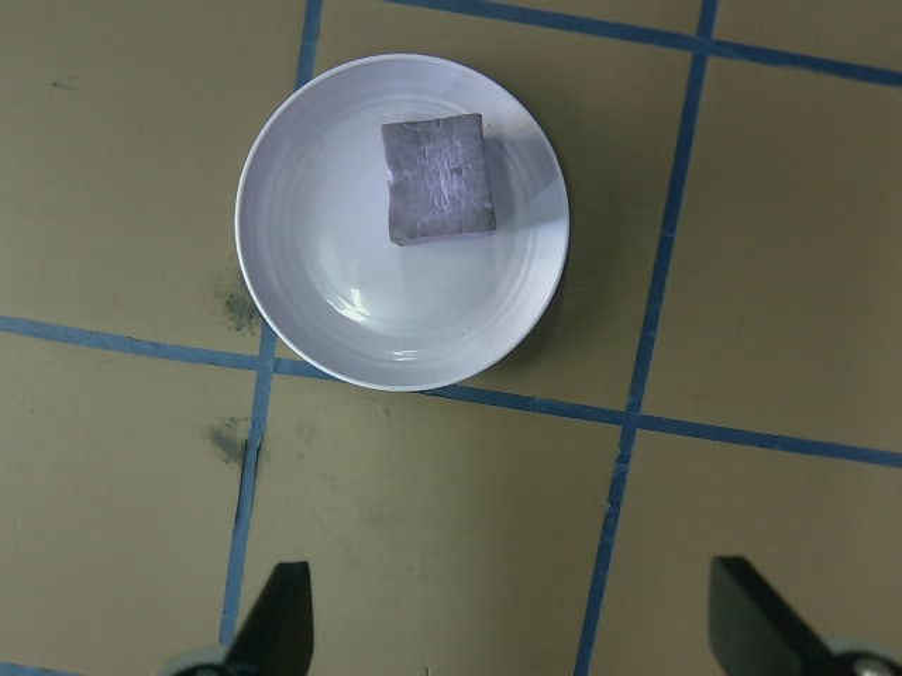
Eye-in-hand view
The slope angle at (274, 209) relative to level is 34 deg.
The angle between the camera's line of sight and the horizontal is 84 deg.
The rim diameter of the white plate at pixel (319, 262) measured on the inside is 18.9 centimeters.
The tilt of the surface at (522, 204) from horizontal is 19 deg.
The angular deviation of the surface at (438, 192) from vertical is 86 deg.
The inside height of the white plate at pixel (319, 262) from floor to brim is 2.3 centimeters.
